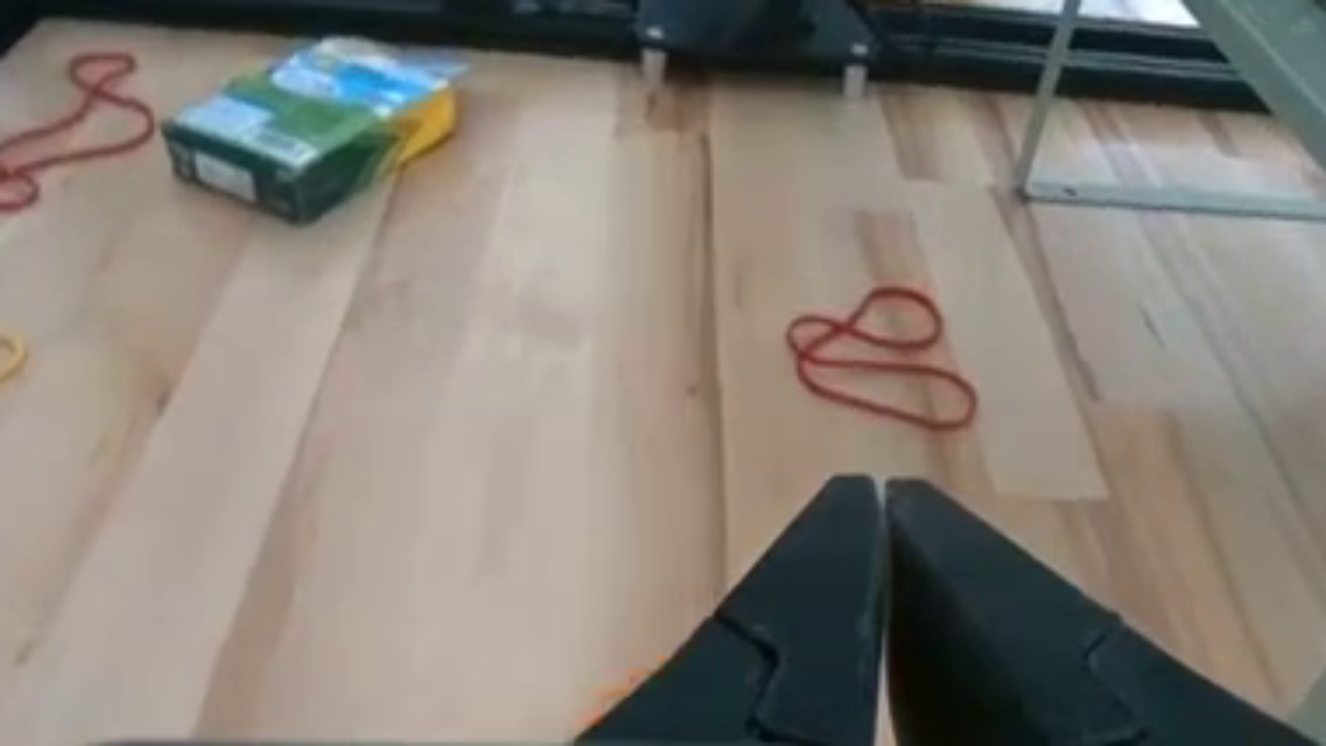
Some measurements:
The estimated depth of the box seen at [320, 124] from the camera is 47.0 cm.
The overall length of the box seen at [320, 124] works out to 11.4 cm.
